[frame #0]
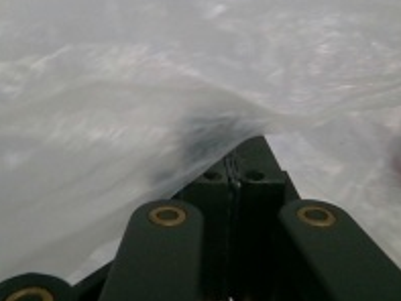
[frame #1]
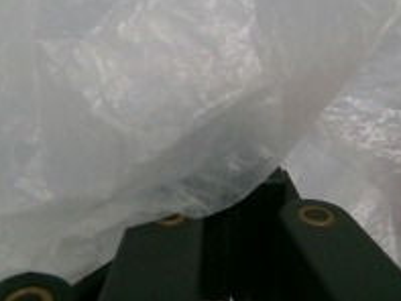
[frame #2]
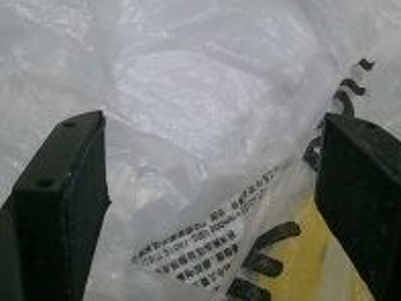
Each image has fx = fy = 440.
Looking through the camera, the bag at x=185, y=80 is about 8.0 inches away.
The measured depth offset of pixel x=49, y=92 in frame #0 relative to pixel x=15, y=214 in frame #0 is 0.9 inches.
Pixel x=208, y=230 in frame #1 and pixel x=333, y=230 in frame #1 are 0.9 inches apart.
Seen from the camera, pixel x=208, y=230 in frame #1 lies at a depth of 3.4 inches.
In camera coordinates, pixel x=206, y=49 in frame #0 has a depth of 6.5 inches.
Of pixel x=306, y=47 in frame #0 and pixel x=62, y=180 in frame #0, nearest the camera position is pixel x=62, y=180 in frame #0.
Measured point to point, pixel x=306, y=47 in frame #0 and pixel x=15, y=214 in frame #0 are 4.7 inches apart.
